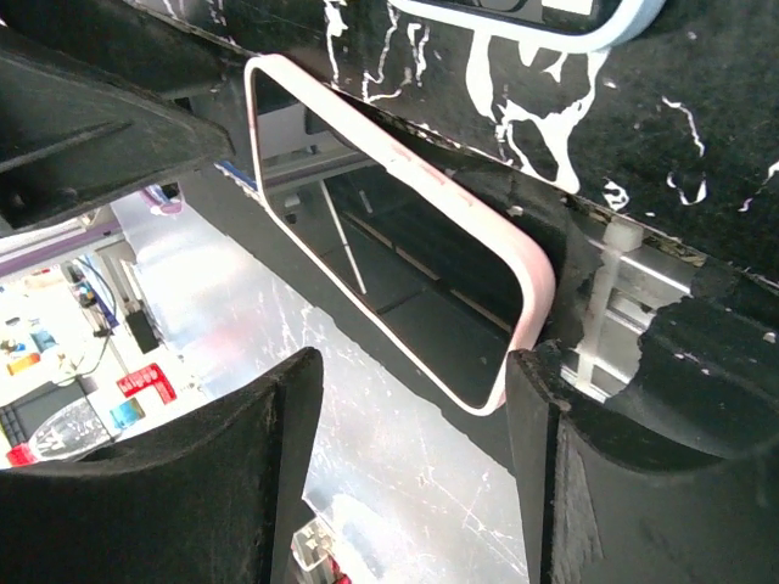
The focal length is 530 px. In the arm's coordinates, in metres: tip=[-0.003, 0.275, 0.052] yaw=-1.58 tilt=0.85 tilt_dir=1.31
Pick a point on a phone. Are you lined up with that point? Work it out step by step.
Phone: at (443, 273)
Spot straight below the gripper: (479, 315)
Error right in the picture ~ -0.016 m
Error up in the picture ~ 0.008 m
Picture right, in the arm's axes = (cos(yaw), sin(yaw)) = (cos(-1.58), sin(-1.58)) = (-0.009, -1.000)
Picture up, in the arm's axes = (-sin(yaw), cos(yaw)) = (1.000, -0.009)
Move = error right * picture right + error up * picture up = -0.016 * (-0.009, -1.000) + 0.008 * (1.000, -0.009) = (0.008, 0.016) m
Target = tip + move = (-0.003, 0.275) + (0.008, 0.016) = (0.005, 0.291) m
Distance to move = sqrt(0.008**2 + 0.016**2) = 0.018 m
Lined up (within 0.02 m)? 0.018 < 0.02, so yes
